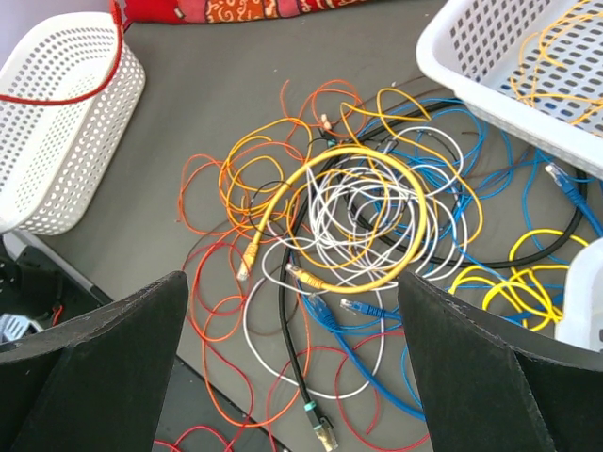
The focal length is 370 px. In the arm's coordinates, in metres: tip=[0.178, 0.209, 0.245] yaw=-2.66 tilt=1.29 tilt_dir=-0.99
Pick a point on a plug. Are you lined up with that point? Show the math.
Plug: pixel (321, 424)
Going straight down, the gripper lands at: (374, 341)
Offset right in the picture ≈ -0.052 m
Offset up in the picture ≈ -0.072 m
Picture right, in the arm's axes = (cos(yaw), sin(yaw)) = (cos(-2.66), sin(-2.66)) = (-0.886, -0.463)
Picture up, in the arm's axes = (-sin(yaw), cos(yaw)) = (0.463, -0.886)
Move = offset right × picture right + offset up × picture up = -0.052 × (-0.886, -0.463) + (-0.072) × (0.463, -0.886) = (0.013, 0.088) m
New position = tip + move = (0.178, 0.209) + (0.013, 0.088) = (0.191, 0.297) m
Distance to move = √(0.013² + 0.088²) = 0.089 m
Lined up (within 0.02 m)? 0.089 ≥ 0.02, so no
